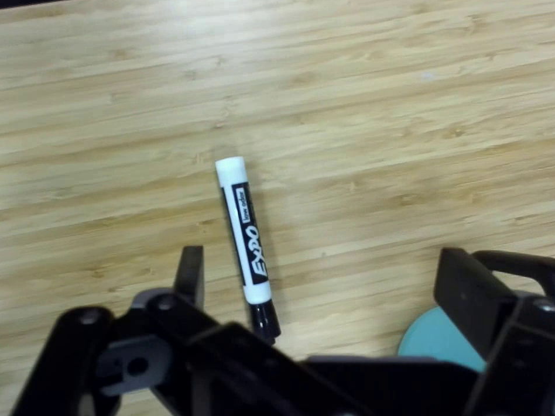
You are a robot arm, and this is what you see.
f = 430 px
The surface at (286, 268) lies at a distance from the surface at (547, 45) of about 0.244 m.
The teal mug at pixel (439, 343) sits 0.276 m from the camera.
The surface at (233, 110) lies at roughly 0.283 m from the camera.
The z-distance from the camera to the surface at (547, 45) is 0.323 m.
